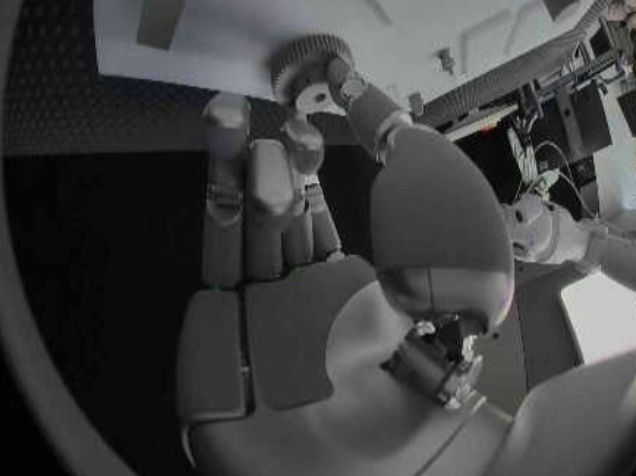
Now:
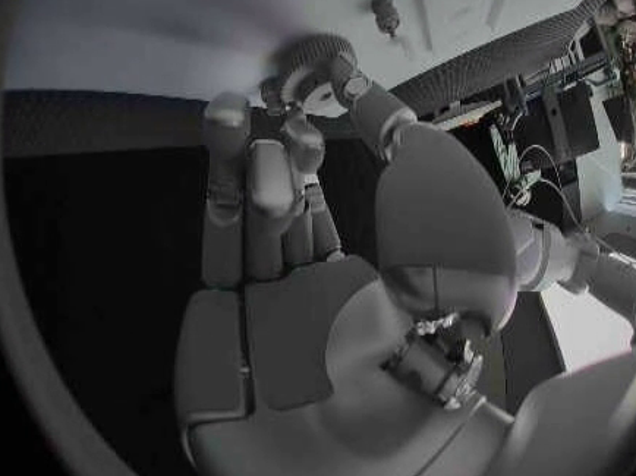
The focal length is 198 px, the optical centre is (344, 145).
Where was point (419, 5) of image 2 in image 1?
[463, 51]
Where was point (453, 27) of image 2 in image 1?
[480, 59]
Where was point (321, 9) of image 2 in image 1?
[412, 57]
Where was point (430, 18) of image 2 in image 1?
[467, 57]
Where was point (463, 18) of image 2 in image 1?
[487, 54]
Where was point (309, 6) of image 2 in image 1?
[407, 56]
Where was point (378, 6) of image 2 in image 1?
[443, 56]
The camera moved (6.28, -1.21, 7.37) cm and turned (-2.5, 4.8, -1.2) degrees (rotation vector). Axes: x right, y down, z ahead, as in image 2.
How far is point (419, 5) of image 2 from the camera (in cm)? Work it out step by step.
Same point in image 1: (463, 51)
Lens distortion: too large to triangulate
Depth by eye ≈ 11.1 cm
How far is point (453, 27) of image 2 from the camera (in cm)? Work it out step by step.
Same point in image 1: (480, 59)
Lens distortion: too large to triangulate
Depth by eye ≈ 14.1 cm
